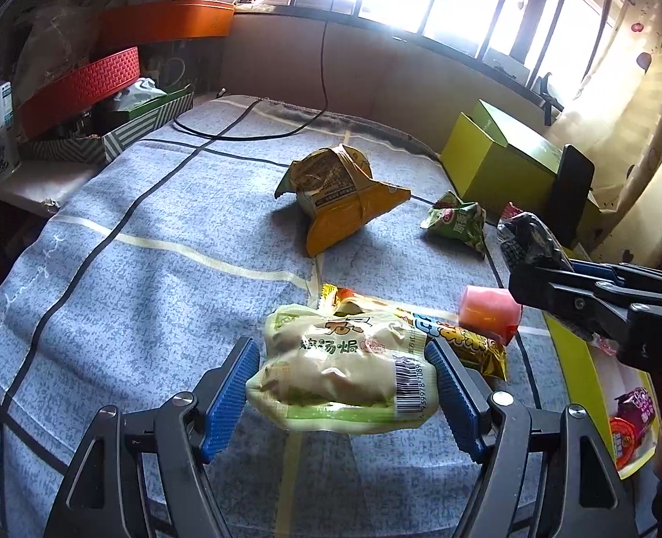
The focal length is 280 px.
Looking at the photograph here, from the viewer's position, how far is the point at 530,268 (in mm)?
105

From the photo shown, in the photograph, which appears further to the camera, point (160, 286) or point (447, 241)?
point (447, 241)

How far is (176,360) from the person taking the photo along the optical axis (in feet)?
0.398

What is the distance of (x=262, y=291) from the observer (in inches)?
6.53

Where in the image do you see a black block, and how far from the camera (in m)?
(570, 189), 0.283 m

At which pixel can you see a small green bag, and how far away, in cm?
(460,222), 24.5 cm

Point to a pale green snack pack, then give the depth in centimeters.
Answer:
(336, 373), 9.6 centimeters

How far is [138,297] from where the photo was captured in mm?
138

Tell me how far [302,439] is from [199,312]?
0.088m

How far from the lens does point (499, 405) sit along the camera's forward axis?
0.218 feet

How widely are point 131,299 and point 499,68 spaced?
0.751 metres

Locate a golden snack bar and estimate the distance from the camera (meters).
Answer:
(469, 341), 0.149 meters

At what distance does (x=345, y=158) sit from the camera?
20.1 centimetres

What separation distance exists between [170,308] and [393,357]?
4.77 inches

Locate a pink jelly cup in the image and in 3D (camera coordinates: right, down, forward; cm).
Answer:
(488, 311), at (10.6, 2.9, 16.8)

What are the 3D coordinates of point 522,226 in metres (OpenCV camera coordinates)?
(0.089, -0.020, 0.109)

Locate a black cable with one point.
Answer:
(252, 138)

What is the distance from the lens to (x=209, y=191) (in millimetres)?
226

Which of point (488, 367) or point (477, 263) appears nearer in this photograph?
point (488, 367)

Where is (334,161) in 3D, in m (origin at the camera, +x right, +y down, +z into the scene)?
(0.003, -0.081, 0.201)

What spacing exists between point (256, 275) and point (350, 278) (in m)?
0.063

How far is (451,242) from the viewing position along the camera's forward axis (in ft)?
0.844

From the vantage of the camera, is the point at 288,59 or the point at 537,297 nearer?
the point at 537,297
